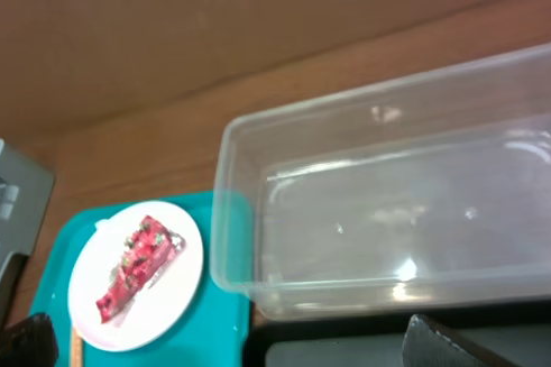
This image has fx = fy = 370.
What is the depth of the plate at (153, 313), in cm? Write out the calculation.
Real span: about 18.7 cm
Edges: (100, 348), (172, 204)
Span in the image = sqrt((172 - 100)^2 + (348 - 204)^2) = 161 px
Distance from the camera = focal length * real span / span in the image = 370 * 18.7 / 161 = 43.0 cm
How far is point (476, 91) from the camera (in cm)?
32.1
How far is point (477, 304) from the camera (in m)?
0.278
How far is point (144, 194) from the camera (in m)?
0.532
